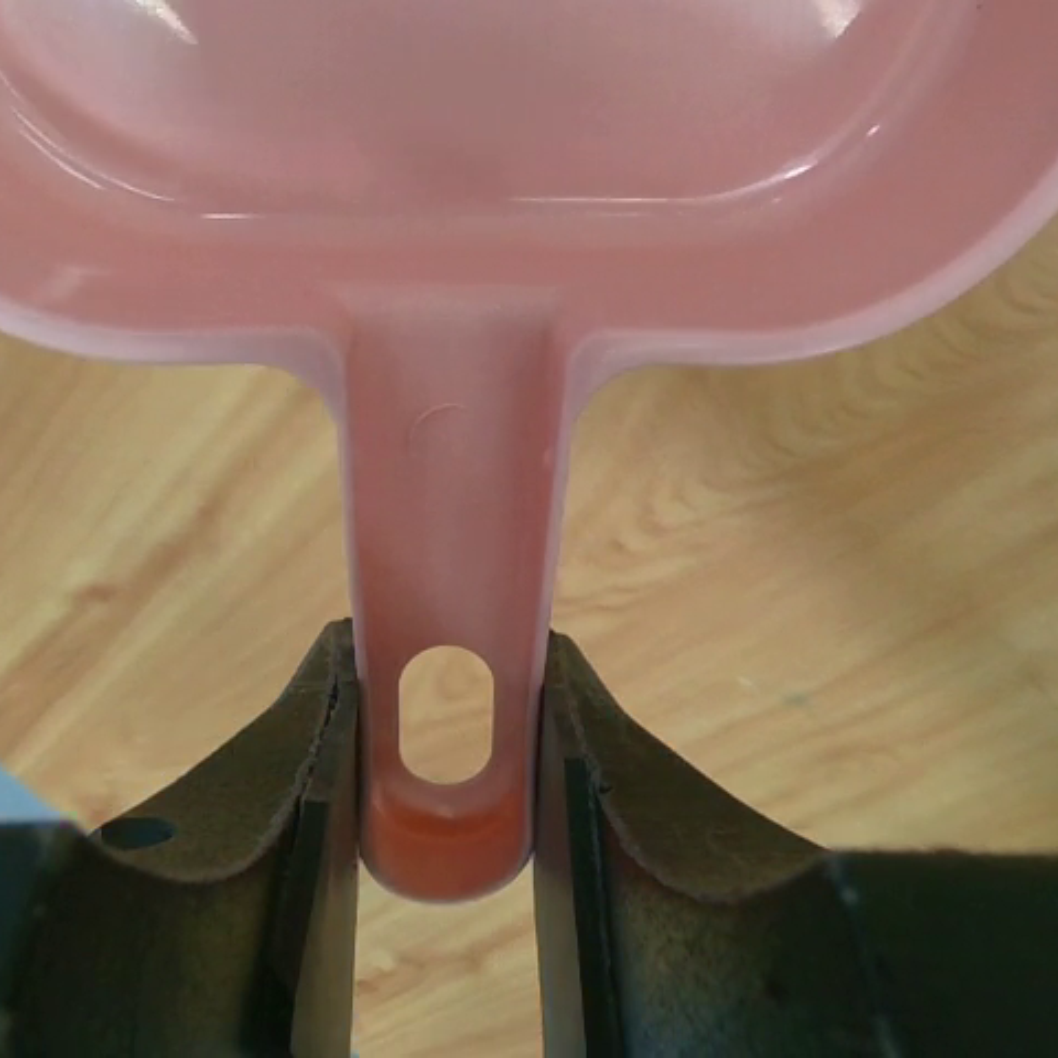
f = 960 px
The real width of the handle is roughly 2.4 cm.
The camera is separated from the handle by 10.8 cm.
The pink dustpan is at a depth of 11.7 cm.
